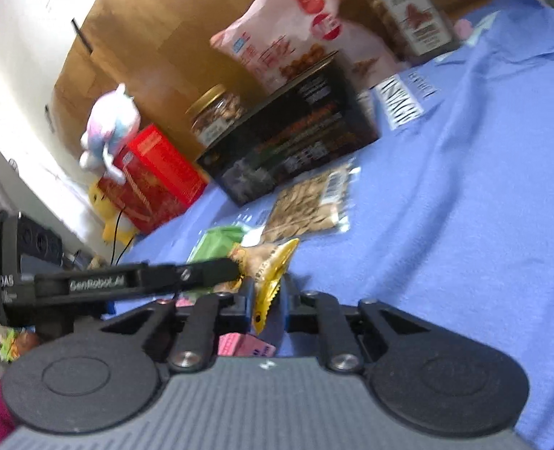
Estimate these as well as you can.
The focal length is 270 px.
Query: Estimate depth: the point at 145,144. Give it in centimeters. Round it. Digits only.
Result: 48
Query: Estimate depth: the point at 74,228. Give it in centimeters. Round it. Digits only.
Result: 73
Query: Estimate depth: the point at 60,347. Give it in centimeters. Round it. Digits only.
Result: 5
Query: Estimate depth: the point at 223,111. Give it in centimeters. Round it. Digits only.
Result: 42
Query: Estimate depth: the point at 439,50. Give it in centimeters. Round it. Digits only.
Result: 25
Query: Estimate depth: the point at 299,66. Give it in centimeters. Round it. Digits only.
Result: 34
